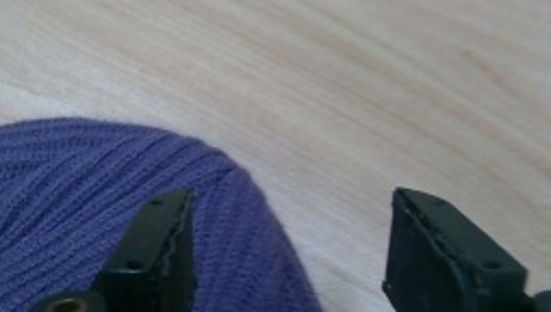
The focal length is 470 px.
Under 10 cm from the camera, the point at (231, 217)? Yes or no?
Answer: No.
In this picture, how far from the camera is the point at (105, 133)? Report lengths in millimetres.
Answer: 163 mm.
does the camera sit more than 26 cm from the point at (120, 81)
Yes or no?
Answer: No.
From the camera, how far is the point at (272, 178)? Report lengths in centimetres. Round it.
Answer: 16 cm.
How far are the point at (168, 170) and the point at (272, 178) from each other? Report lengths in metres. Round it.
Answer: 0.04 m.
